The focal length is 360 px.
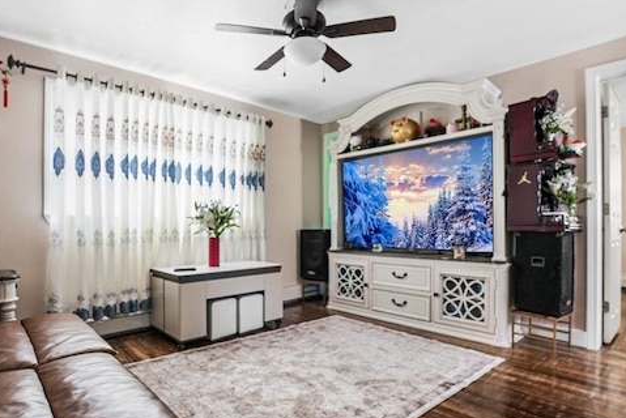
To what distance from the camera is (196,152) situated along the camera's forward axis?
3.83m

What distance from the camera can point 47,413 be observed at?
1.14 metres

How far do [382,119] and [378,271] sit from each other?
193cm

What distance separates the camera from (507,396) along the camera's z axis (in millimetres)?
2315

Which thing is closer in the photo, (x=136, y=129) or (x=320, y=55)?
(x=320, y=55)

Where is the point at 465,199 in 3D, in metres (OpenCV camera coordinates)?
(1.51, -0.09, 3.73)

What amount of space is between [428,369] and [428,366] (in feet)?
0.17

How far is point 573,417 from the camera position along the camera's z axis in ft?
6.85

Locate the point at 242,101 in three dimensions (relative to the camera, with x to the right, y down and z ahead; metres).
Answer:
(-0.90, -1.33, 4.46)

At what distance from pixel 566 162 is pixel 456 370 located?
6.61 feet

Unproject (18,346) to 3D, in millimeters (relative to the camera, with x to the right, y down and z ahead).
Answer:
(-1537, 721, 1711)

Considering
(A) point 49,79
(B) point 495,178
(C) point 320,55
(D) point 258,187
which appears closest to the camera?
(C) point 320,55

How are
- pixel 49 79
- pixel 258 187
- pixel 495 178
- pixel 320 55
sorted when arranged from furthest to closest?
pixel 258 187 → pixel 495 178 → pixel 49 79 → pixel 320 55

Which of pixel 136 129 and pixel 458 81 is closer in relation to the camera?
pixel 136 129

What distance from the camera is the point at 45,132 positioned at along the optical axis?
288 centimetres

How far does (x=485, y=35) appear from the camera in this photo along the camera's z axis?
3168 millimetres

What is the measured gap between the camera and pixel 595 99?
11.0 feet

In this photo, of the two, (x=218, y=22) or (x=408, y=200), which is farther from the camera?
(x=408, y=200)

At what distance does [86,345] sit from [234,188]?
260 centimetres

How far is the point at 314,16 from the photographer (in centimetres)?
236

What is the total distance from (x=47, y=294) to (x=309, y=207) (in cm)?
340

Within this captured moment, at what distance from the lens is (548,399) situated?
230 centimetres

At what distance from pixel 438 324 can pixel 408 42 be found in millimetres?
2667
